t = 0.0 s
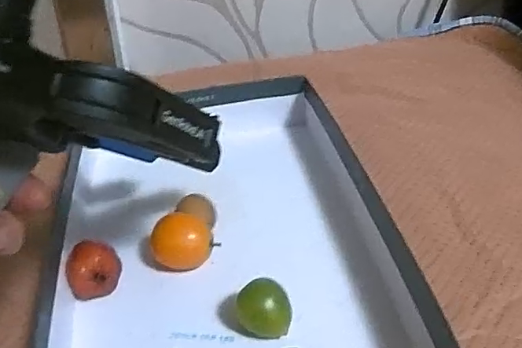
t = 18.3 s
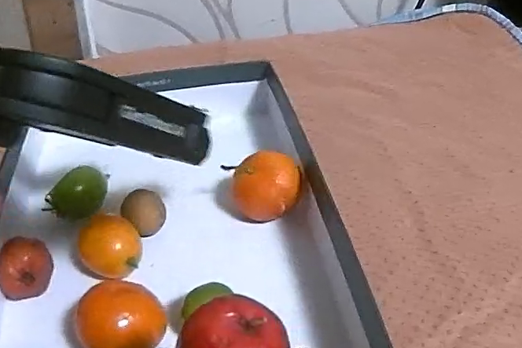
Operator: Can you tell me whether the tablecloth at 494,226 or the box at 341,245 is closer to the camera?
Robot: the box
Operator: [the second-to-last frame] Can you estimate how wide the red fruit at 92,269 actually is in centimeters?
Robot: 3.1 cm
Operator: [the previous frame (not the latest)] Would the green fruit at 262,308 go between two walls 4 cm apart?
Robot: yep
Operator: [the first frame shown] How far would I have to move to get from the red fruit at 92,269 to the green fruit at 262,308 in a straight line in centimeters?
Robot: 9.5 cm
